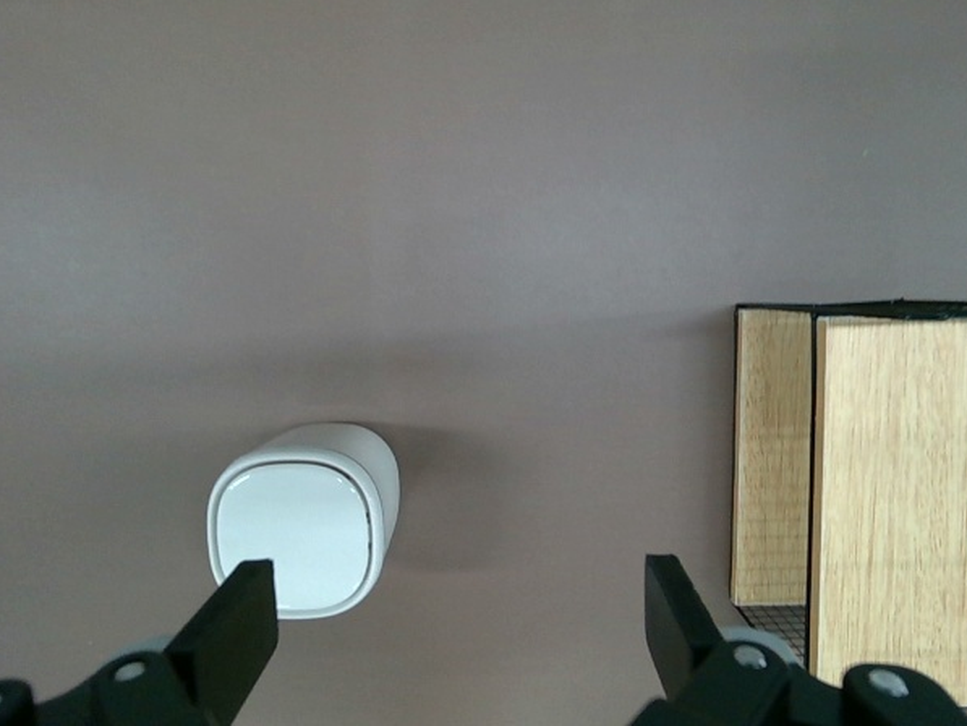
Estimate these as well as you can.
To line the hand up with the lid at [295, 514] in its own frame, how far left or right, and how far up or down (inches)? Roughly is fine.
It's 6in to the left and 5in down in the gripper's frame.

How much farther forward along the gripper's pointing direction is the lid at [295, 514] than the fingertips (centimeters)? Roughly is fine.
Close to 29cm.

